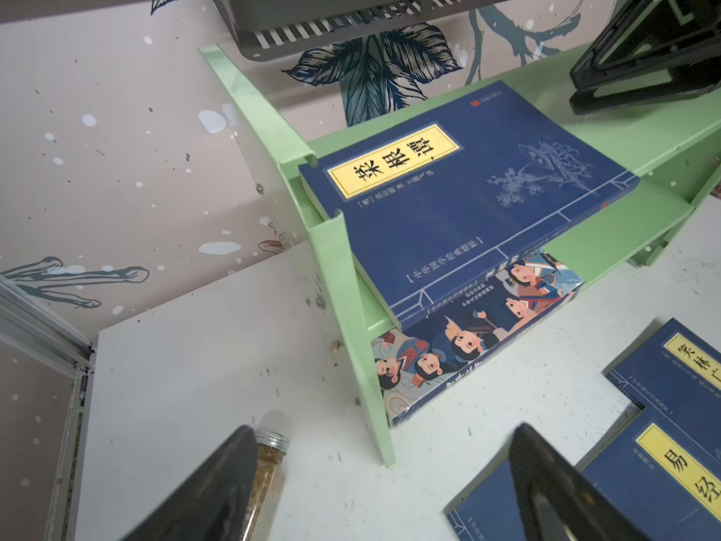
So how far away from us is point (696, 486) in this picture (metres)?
The camera sees point (696, 486) at a depth of 0.284 meters.
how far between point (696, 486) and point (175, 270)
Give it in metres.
In the real scene, point (696, 486) and point (175, 270) are separated by 0.739 meters, point to point.
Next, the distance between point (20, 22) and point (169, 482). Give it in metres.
From point (20, 22) to point (169, 482) it is 0.486 meters.
